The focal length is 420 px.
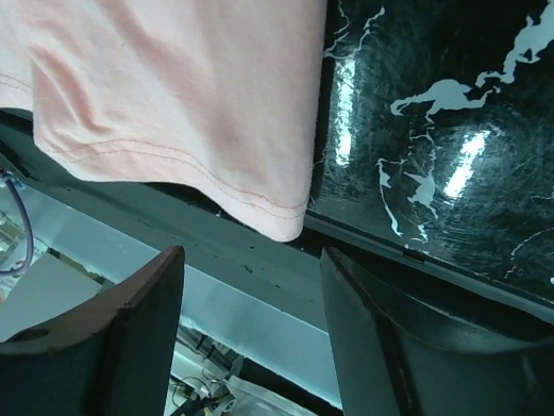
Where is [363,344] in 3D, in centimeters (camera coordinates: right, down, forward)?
(1.9, 3.0, 9.3)

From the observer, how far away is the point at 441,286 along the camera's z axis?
18.4 cm

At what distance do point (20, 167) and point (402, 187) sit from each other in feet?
1.130

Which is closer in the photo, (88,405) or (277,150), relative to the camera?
(88,405)

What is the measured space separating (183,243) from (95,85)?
6.96 inches

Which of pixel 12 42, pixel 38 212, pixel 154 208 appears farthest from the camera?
pixel 38 212

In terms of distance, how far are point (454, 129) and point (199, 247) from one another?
0.218m

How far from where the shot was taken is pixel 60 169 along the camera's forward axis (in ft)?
1.014

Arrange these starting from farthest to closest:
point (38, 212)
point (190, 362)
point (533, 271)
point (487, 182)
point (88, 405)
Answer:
1. point (190, 362)
2. point (38, 212)
3. point (533, 271)
4. point (487, 182)
5. point (88, 405)

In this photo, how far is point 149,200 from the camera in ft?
0.880

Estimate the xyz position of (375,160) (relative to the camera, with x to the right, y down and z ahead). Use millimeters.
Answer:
(31, -15, 131)

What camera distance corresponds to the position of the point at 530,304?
0.163 metres

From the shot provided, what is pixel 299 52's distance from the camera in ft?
0.320

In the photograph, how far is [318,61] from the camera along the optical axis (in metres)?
0.101

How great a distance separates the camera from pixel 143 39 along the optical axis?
0.389 ft

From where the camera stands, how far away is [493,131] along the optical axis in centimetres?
10.1

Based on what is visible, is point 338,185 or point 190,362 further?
point 190,362

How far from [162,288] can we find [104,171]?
98mm

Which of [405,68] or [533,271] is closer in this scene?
[405,68]

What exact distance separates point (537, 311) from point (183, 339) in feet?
2.641

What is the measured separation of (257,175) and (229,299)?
10.37 inches

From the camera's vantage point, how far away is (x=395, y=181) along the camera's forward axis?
5.32 inches

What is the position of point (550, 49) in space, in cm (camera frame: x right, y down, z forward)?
(5.2, -3.0, 8.0)
